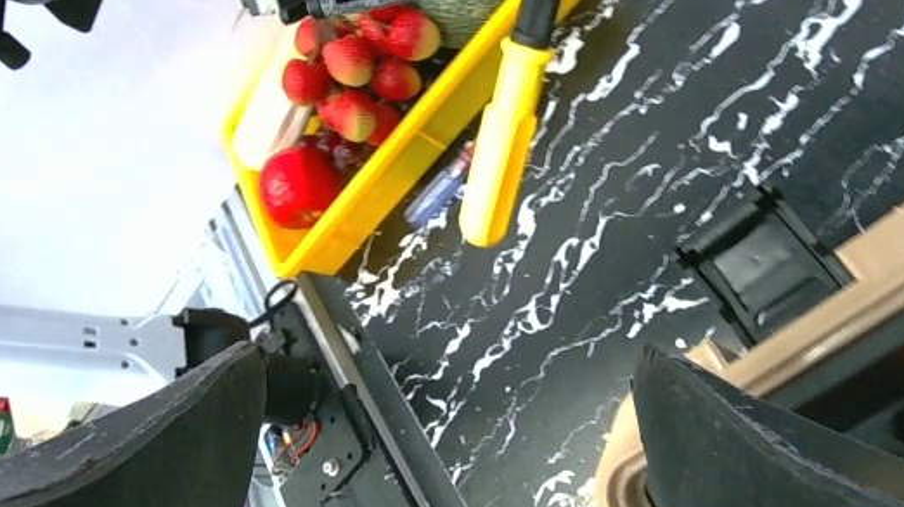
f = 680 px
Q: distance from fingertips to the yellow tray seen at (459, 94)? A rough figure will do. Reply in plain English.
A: Distance is 44 centimeters.
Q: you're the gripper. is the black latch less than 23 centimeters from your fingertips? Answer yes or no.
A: Yes
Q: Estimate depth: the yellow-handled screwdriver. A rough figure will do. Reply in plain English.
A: Around 24 centimeters.
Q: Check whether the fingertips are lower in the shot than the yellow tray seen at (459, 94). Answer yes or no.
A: Yes.
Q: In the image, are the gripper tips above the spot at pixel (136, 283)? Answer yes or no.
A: No.
